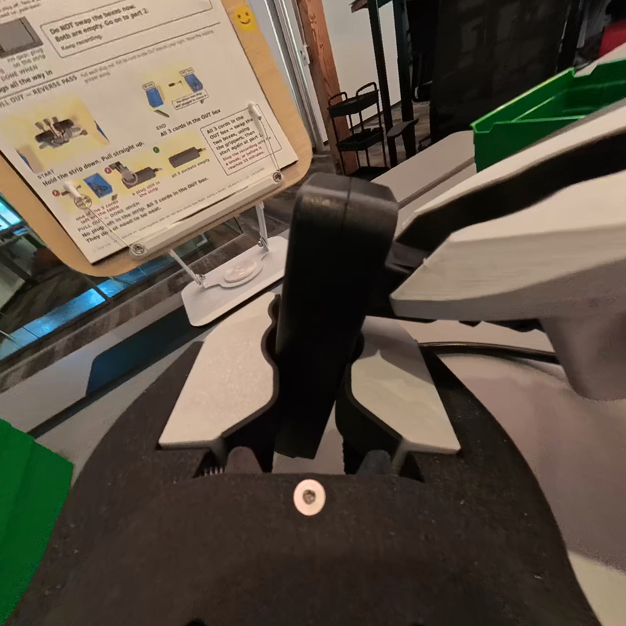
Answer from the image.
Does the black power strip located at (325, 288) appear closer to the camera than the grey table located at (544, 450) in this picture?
yep

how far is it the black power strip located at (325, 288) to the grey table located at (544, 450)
Just about 202mm.

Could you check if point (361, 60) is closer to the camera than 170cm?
nope

